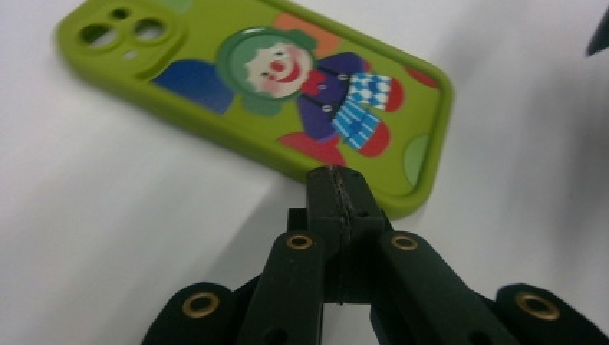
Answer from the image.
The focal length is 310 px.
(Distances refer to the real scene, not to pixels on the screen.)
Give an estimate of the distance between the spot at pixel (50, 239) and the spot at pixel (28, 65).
7.2 cm
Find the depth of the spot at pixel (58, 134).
11.0 cm
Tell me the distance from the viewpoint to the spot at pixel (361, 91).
13.3 cm
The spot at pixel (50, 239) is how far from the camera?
9.6 cm
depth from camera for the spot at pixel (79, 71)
11.6 cm
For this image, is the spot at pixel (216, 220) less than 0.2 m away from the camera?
yes
